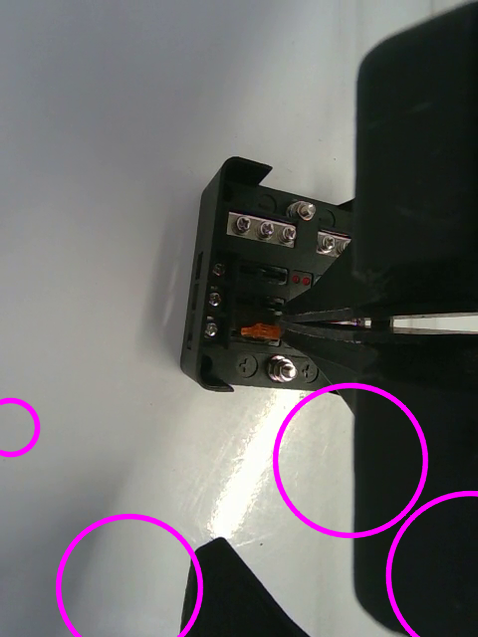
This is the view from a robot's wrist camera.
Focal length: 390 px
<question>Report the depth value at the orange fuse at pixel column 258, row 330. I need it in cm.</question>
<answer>15.7 centimeters.</answer>
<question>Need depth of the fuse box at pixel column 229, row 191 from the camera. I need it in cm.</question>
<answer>16.1 centimeters.</answer>
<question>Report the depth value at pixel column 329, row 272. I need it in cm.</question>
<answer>9.4 centimeters.</answer>
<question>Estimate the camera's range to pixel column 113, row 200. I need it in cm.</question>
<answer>16.3 centimeters.</answer>
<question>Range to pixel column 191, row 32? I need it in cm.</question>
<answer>17.4 centimeters.</answer>
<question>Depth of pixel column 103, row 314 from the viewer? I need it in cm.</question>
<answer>16.2 centimeters.</answer>
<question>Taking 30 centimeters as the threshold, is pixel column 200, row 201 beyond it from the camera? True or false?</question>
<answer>False.</answer>
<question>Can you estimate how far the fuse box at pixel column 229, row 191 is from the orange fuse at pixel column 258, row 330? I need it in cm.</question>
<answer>5.9 centimeters.</answer>
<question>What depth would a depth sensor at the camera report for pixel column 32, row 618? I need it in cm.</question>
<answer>15.3 centimeters.</answer>
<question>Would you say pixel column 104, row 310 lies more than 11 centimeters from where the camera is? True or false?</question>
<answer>True.</answer>
